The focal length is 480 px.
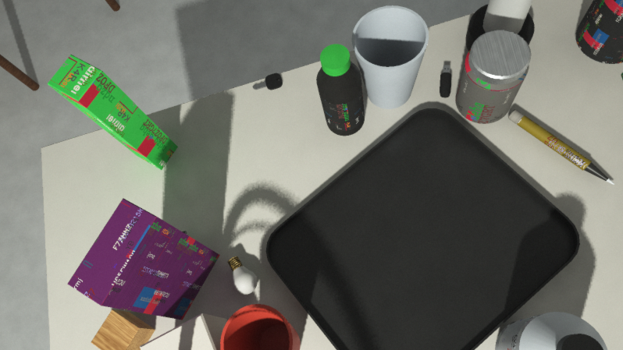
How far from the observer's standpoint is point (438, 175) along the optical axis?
572 mm

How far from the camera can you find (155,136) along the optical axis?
0.585 metres

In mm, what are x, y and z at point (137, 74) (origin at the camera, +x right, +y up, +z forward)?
(-557, 323, 1541)

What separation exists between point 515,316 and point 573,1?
40.7cm

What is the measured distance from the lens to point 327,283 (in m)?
0.546

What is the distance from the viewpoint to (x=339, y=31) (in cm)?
148.6

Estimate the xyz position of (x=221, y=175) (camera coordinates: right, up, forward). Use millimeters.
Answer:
(-115, -1, 615)

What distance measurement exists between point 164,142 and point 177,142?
0.035 meters

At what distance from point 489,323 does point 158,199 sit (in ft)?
1.360

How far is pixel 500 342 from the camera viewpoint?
0.482 meters

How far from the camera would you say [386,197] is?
57.1cm

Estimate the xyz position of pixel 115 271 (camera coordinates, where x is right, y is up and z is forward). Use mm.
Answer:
(-165, -81, 404)

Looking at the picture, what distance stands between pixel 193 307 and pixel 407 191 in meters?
0.284

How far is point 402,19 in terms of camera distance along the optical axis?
1.780ft

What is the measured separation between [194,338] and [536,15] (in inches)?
22.31

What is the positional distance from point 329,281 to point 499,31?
0.323 metres

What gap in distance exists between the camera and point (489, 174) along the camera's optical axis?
22.18 inches

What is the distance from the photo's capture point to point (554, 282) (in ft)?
1.694
